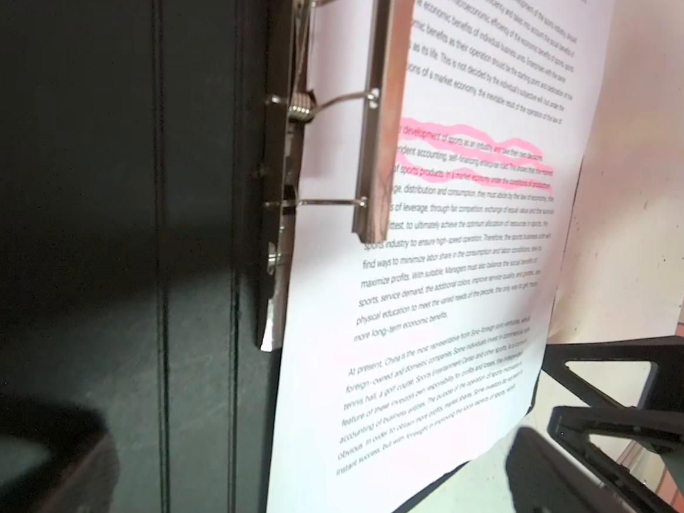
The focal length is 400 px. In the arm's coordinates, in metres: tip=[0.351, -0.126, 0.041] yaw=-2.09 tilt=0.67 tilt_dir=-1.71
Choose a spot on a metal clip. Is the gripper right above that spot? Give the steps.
Metal clip: pixel (384, 86)
Spot straight below the gripper: (235, 393)
Gap right in the image ≈ 0.033 m
Gap up in the image ≈ 0.082 m
Image right, in the arm's axes = (cos(yaw), sin(yaw)) = (cos(-2.09), sin(-2.09)) = (-0.496, -0.868)
Image up, in the arm's axes = (-sin(yaw), cos(yaw)) = (0.868, -0.496)
Move = gap right × image right + gap up × image up = 0.033 × (-0.496, -0.868) + 0.082 × (0.868, -0.496) = (0.055, -0.069) m
Target = tip + move = (0.351, -0.126) + (0.055, -0.069) = (0.406, -0.195) m
Distance to move = √(0.055² + (-0.069)²) = 0.088 m
Lined up (within 0.02 m)? 0.088 ≥ 0.02, so no
